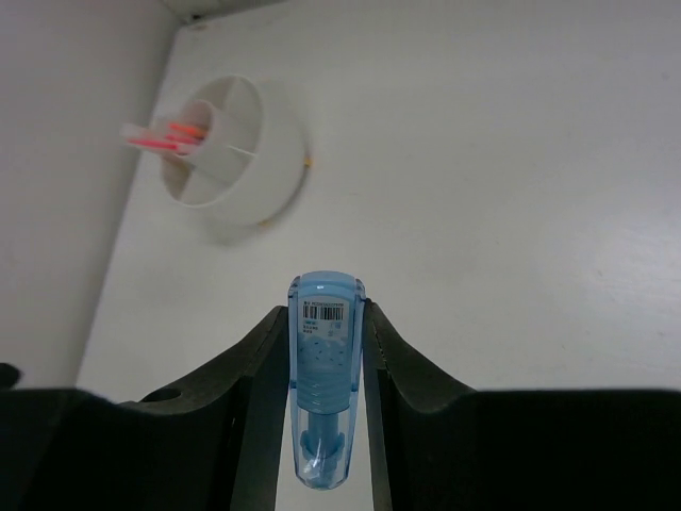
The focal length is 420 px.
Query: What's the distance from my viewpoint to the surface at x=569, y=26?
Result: Estimated at 377 mm.
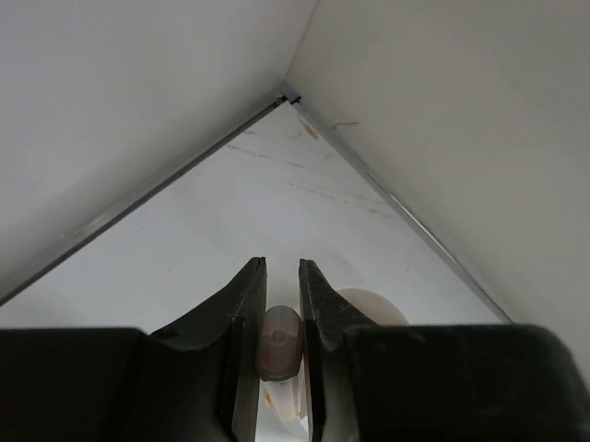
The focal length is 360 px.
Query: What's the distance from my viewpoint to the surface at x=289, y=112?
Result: Estimated at 522 mm.
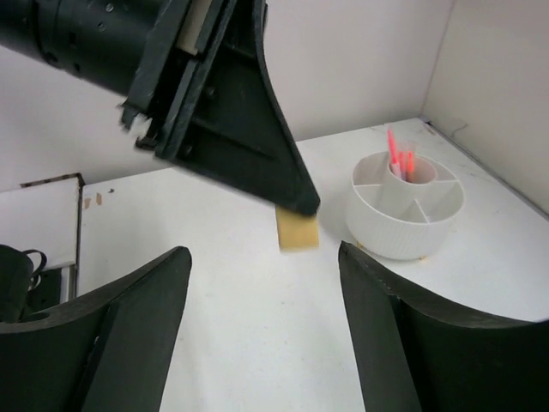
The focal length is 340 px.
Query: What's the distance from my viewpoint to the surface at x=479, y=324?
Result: Estimated at 61 mm.
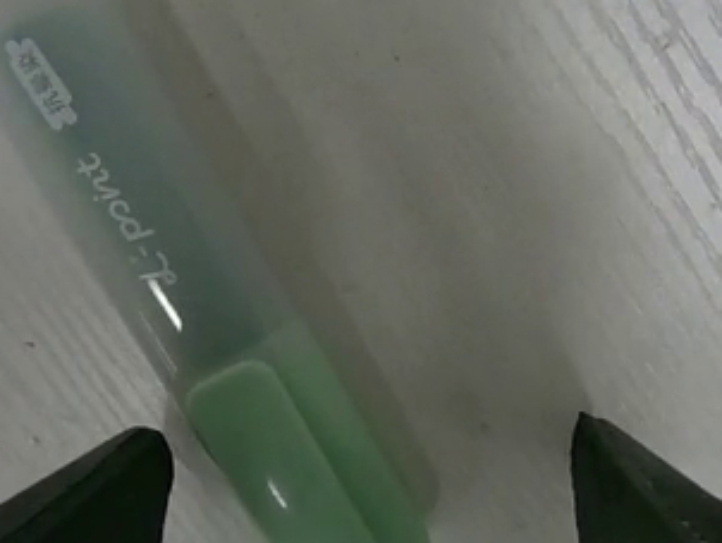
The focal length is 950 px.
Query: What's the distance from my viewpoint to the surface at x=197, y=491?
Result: Estimated at 162 mm.
